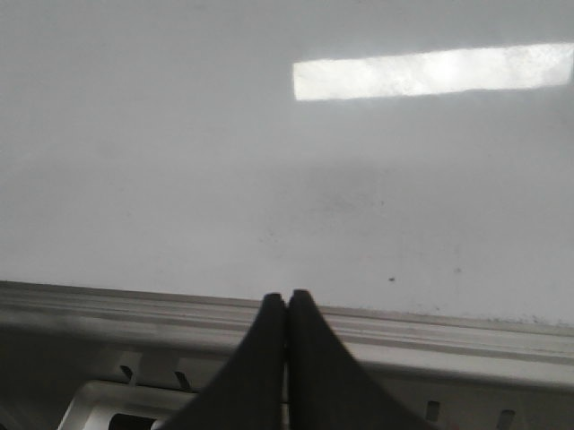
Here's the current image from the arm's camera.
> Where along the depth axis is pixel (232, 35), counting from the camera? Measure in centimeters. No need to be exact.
Approx. 25 cm.
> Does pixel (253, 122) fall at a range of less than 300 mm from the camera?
Yes.
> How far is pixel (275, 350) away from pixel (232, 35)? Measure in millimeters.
Approx. 208 mm.
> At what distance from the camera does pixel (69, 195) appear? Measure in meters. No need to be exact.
Approx. 0.24 m.
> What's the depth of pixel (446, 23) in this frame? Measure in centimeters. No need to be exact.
Approx. 23 cm.
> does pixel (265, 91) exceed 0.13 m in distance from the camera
Yes.
